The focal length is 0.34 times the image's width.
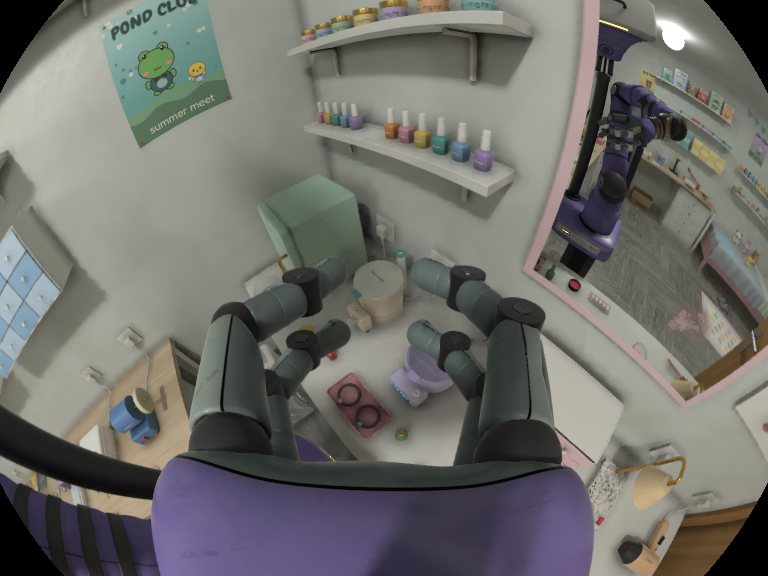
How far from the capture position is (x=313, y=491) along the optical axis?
0.085ft

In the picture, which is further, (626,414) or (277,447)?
(626,414)

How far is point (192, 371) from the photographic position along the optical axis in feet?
2.86

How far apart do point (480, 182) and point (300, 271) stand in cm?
33.5

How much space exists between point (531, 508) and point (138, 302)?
1069 mm

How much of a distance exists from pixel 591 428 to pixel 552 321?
0.26 metres

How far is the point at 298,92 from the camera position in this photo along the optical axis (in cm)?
63.0

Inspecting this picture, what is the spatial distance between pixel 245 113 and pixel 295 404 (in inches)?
47.79

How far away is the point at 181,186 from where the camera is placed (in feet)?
1.85

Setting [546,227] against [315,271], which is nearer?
[315,271]

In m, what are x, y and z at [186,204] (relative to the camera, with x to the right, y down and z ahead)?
(-0.607, -0.257, 0.608)

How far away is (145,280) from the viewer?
61.4cm

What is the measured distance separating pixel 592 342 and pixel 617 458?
1.357 ft

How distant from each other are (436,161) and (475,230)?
202 millimetres

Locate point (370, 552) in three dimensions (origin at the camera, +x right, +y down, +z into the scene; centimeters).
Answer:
(-0.1, 2.8, 1.7)

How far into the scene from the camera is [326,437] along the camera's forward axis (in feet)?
4.02

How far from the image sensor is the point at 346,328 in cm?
13.8

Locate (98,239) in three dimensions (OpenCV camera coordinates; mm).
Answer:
(-854, -145, 424)

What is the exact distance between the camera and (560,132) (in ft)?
0.88

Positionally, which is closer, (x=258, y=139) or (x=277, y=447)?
(x=277, y=447)

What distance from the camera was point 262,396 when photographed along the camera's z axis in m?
0.05

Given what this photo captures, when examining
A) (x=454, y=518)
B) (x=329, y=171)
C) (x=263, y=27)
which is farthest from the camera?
(x=329, y=171)

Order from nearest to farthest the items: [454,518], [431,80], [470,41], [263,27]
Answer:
[454,518]
[470,41]
[431,80]
[263,27]
